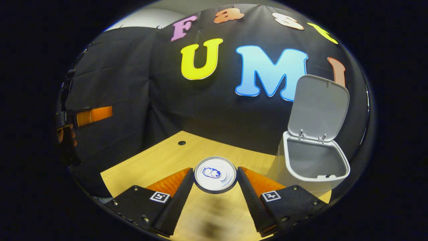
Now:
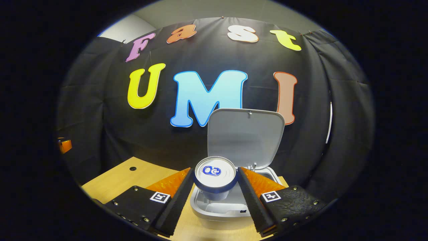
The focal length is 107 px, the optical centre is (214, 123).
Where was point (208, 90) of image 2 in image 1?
[274, 63]
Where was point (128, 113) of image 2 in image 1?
[182, 86]
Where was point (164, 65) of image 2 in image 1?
[221, 39]
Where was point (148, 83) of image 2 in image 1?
[206, 55]
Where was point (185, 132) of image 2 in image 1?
[251, 101]
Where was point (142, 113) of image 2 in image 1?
[198, 85]
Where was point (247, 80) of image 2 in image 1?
[308, 60]
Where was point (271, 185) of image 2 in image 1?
on the gripper
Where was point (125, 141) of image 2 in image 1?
[174, 115]
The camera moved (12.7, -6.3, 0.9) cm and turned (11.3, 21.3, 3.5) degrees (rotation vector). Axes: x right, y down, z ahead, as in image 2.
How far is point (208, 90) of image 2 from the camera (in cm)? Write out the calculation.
Match in image 1: (274, 63)
Lens distortion: too large to triangulate
Estimated depth ~ 46.5 cm
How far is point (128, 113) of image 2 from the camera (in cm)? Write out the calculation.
Match in image 1: (182, 86)
Lens distortion: too large to triangulate
Estimated depth ~ 54.4 cm
